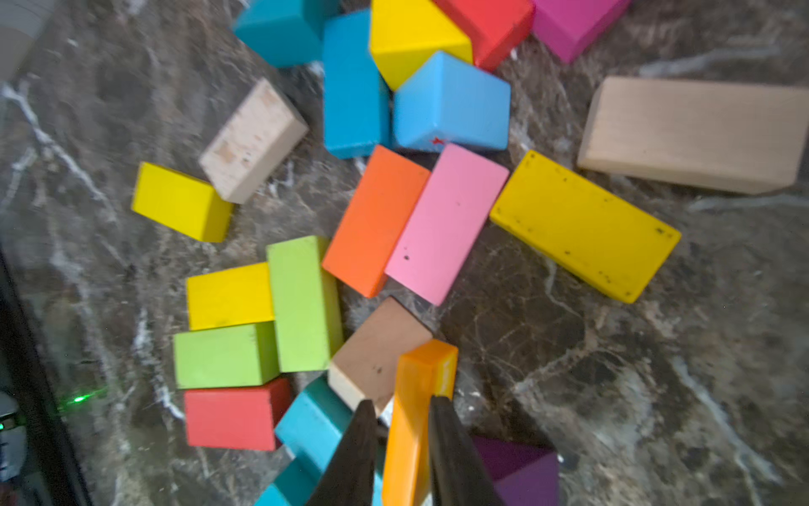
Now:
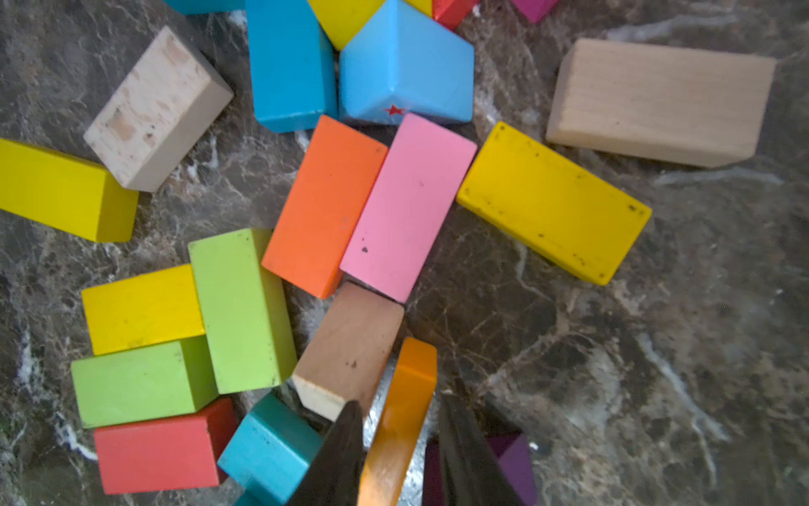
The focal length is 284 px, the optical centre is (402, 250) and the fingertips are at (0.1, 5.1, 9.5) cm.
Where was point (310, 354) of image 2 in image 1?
[347, 350]
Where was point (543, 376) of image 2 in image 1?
[570, 389]
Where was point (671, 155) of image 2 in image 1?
[704, 181]
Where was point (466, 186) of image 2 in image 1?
[497, 206]
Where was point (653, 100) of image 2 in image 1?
[683, 130]
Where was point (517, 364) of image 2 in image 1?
[544, 375]
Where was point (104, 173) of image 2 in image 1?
[210, 189]
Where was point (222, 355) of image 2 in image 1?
[285, 339]
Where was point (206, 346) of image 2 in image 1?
[274, 330]
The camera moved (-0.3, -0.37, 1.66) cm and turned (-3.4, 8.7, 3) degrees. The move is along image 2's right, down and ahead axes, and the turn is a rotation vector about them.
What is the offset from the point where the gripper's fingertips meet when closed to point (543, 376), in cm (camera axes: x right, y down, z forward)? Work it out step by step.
In image 1: (570, 389)
Lens distortion: small
Corrected for the turn = (570, 389) rotated by (3.4, -8.7, -3) degrees = (519, 353)
Parallax in x = 519 - 543 = -24 px
Pixels from centre = 519 - 402 = 117 px
Depth = (focal length × move right - pixels from centre × move ahead) / parallax = (284 × (-0.3) - 117 × 1.66) / (-24) = (-85.2 - 194.22) / (-24) = -279.42 / (-24) = 11.6 cm
Right of the camera ≈ 5.8 cm
Down from the camera ≈ 4.8 cm
Offset = (right, down, depth) - fingertips = (5.8, 4.8, 11.6) - (0.1, 5.1, 9.5) = (5.7, -0.3, 2.1) cm
Would the fingertips close on that exact spot? no
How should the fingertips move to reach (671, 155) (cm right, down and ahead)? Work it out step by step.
In image 1: (704, 181)
Lens distortion: small
Corrected for the turn = (704, 181) rotated by (3.4, -8.7, -3) degrees = (624, 160)
Parallax in x = 624 - 671 = -47 px
Pixels from centre = 624 - 402 = 222 px
Depth = (focal length × move right - pixels from centre × move ahead) / parallax = (284 × (-0.3) - 222 × 1.66) / (-47) = (-85.2 - 368.52) / (-47) = -453.72 / (-47) = 9.7 cm
Right of the camera ≈ 9.2 cm
Down from the camera ≈ -3.0 cm
Offset = (right, down, depth) - fingertips = (9.2, -3.0, 9.7) - (0.1, 5.1, 9.5) = (9.1, -8.1, 0.2) cm
Would the fingertips close on that exact spot? no
